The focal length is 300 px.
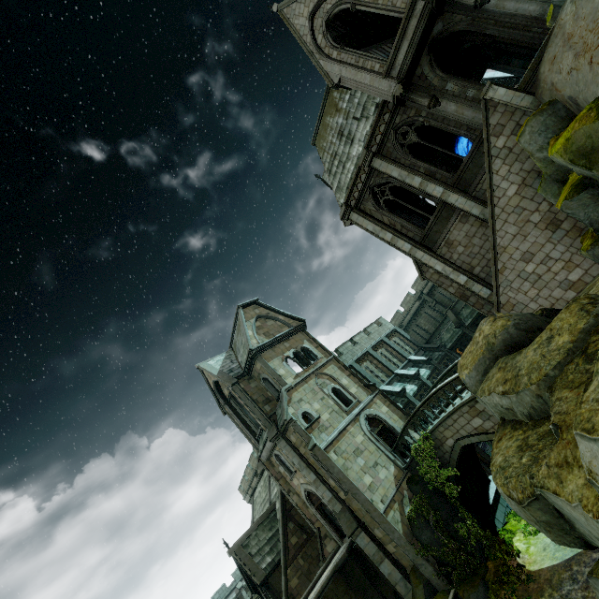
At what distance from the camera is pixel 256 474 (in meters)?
33.9

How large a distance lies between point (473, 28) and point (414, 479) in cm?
2375

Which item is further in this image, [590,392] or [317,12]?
[317,12]

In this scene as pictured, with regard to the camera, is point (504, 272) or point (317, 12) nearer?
point (504, 272)

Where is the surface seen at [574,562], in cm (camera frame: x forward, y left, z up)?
(1226, -1124, -1078)

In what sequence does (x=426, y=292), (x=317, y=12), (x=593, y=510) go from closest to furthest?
1. (x=593, y=510)
2. (x=317, y=12)
3. (x=426, y=292)

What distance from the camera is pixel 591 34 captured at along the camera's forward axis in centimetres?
764

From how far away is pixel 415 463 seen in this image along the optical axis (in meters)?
18.6

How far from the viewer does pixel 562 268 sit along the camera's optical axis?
459 inches

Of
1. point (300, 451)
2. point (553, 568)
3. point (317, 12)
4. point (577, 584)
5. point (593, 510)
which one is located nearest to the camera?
point (593, 510)

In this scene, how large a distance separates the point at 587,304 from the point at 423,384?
80.1ft

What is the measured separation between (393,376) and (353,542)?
14857 mm

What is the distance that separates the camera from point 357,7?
601 inches

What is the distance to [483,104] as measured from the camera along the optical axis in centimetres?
1173

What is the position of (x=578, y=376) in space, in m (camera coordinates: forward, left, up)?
(4.77, -4.45, -1.23)

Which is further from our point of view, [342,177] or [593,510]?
[342,177]

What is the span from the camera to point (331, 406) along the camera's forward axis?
21.8 m

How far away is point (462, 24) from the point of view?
13562 millimetres

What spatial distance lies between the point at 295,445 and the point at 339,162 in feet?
64.7

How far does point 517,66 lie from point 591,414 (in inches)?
895

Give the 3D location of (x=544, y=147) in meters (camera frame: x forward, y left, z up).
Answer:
(9.89, -8.08, 5.02)

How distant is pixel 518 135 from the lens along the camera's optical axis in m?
10.6

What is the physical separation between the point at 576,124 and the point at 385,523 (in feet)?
62.7
